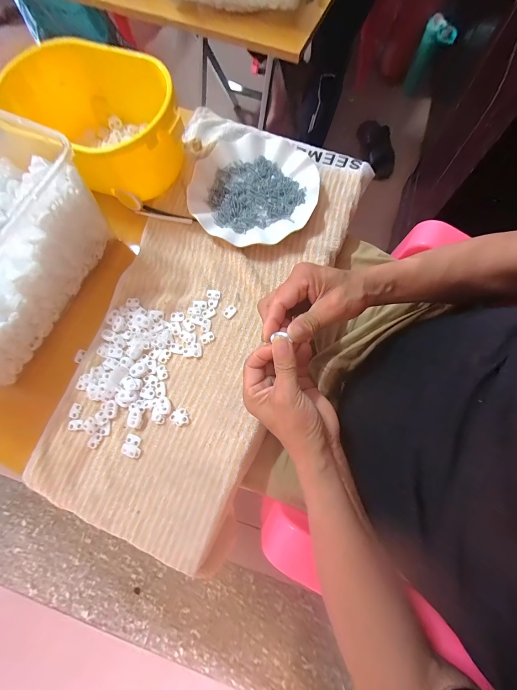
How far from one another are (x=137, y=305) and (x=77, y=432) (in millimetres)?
178

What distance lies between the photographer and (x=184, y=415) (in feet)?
1.11

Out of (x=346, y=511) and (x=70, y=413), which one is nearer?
(x=346, y=511)

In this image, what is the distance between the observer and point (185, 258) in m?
0.39

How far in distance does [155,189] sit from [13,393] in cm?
34.5

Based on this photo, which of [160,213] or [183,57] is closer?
[160,213]

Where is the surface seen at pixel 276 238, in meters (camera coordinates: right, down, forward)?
(0.024, -0.147, 0.378)

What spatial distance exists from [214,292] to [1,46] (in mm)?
2107

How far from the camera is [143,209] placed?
0.42 meters

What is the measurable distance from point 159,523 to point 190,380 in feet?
0.54

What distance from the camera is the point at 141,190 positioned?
0.39m

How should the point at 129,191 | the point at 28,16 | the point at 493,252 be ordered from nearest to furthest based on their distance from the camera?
1. the point at 493,252
2. the point at 129,191
3. the point at 28,16

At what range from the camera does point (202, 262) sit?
15.35 inches

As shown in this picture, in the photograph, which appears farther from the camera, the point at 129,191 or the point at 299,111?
the point at 299,111

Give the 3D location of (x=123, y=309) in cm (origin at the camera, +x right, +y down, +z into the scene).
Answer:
(-18.7, -4.9, 37.7)

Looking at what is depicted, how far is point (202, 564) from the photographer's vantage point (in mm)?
307

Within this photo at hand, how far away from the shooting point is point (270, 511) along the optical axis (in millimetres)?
365

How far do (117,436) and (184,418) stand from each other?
0.284 feet

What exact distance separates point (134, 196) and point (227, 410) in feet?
1.10

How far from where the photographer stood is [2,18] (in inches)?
50.75

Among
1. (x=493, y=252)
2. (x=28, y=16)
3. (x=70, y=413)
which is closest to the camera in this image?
(x=493, y=252)

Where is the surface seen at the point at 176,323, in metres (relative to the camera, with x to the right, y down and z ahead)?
(-0.111, -0.029, 0.370)

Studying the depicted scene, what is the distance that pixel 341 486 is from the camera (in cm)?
26.1
